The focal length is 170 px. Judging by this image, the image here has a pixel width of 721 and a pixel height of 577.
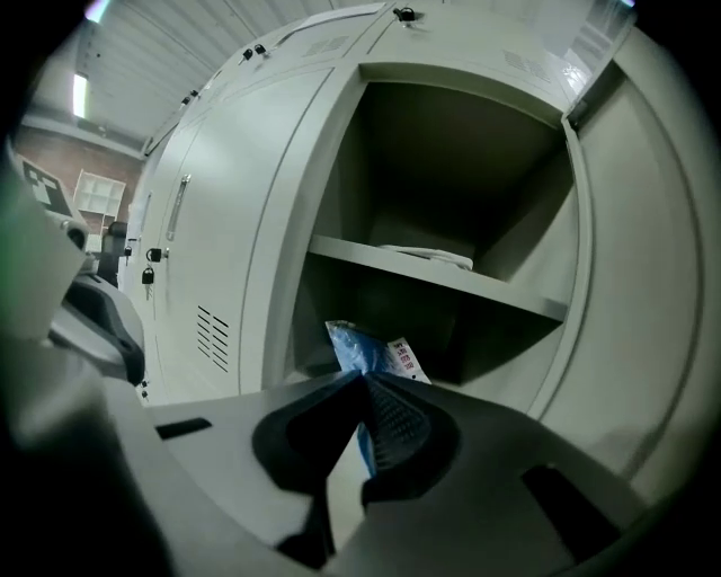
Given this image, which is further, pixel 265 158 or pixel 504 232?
pixel 504 232

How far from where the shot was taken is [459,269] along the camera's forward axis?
15.0 cm

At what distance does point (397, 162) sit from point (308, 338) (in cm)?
40.0

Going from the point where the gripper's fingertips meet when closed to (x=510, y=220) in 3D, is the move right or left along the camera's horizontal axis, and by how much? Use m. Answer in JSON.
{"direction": "right", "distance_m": 0.315}

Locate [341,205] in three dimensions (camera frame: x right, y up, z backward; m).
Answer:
(-0.035, 0.132, -0.258)

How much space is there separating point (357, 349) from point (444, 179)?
0.407 m

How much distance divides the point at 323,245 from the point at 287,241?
0.176 ft

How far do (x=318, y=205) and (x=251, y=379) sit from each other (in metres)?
0.176

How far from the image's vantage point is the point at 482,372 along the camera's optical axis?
0.264m

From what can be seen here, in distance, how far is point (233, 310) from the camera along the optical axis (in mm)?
138

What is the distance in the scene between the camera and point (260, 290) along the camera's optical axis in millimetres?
129

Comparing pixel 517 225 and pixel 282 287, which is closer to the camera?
pixel 282 287

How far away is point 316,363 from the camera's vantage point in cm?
29.5

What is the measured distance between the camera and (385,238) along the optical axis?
512 mm

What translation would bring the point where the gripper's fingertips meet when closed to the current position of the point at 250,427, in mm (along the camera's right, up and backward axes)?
(-28, 9, 68)

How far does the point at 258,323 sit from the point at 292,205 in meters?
0.102

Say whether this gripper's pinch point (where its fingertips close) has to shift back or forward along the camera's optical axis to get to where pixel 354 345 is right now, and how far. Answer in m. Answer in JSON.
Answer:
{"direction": "forward", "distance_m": 0.020}

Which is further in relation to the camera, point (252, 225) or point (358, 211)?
point (358, 211)

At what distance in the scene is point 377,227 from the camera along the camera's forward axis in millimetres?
512

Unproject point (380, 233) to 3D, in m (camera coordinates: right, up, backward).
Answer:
(0.052, 0.168, -0.514)

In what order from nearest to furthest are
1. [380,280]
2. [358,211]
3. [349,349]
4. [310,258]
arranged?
[349,349]
[310,258]
[358,211]
[380,280]

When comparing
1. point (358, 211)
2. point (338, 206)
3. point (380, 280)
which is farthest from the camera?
point (380, 280)

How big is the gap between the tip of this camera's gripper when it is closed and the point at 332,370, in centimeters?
21.1

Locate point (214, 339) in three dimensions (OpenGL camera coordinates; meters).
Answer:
(-0.164, -0.057, -0.148)

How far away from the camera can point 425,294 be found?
0.488 metres

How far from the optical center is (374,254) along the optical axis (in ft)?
0.539

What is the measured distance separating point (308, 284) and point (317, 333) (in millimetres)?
114
